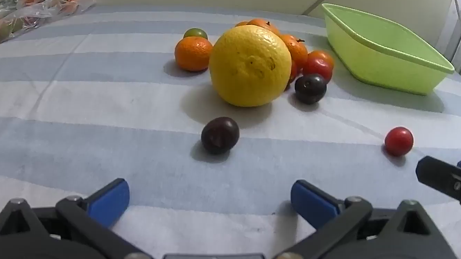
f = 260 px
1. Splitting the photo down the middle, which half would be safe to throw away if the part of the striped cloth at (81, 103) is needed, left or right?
right
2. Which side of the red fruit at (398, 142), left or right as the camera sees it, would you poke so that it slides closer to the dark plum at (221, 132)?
right
